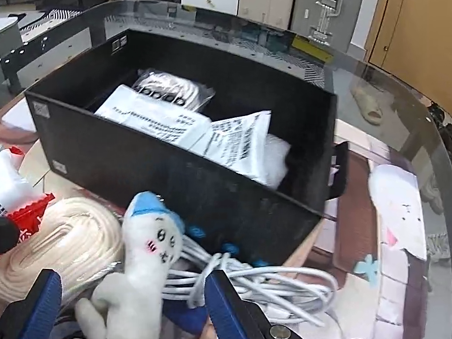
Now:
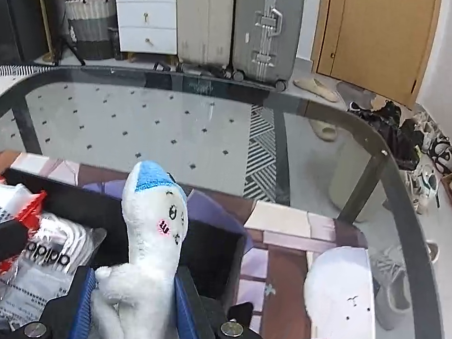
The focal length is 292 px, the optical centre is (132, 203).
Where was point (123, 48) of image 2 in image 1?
[185, 4]
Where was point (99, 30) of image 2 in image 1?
out of view
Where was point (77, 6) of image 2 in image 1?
out of view
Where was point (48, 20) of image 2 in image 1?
out of view
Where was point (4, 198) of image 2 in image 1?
moved
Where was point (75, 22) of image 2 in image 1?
out of view
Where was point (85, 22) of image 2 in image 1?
out of view
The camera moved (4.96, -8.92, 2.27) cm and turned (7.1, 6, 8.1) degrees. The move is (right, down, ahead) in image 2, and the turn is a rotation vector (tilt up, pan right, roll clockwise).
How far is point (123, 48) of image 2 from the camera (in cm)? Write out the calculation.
In image 1: (185, 4)
Lens distortion: too large to triangulate
Estimated depth ~ 156.2 cm
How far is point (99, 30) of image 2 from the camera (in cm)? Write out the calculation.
In image 1: out of view, so can't triangulate
Estimated depth ~ 156.3 cm
